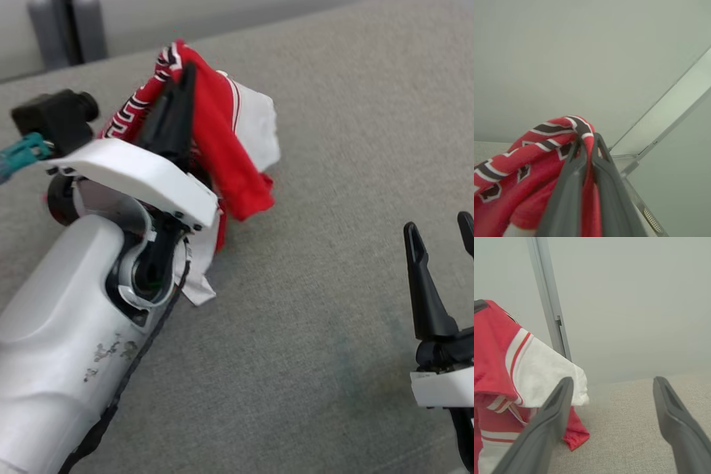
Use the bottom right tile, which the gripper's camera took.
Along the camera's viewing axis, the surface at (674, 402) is 3.3 inches out.
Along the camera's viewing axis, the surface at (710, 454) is 2.3 inches out.
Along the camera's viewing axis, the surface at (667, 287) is 24.9 inches out.
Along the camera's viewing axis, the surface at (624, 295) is 25.9 inches out.
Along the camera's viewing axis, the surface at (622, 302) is 26.2 inches out.
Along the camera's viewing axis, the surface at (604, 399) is 15.5 inches out.
